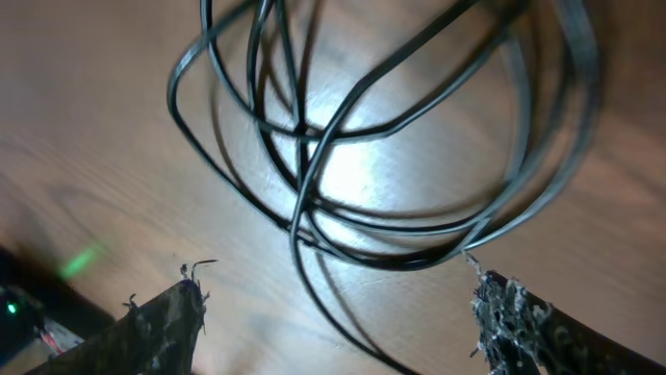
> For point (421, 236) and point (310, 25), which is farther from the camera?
point (421, 236)
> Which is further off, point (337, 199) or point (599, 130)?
point (337, 199)
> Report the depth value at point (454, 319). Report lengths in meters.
0.203
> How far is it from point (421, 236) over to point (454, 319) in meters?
0.062
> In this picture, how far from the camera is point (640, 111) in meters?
0.123
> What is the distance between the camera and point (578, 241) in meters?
0.154
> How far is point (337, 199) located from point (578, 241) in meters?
0.117
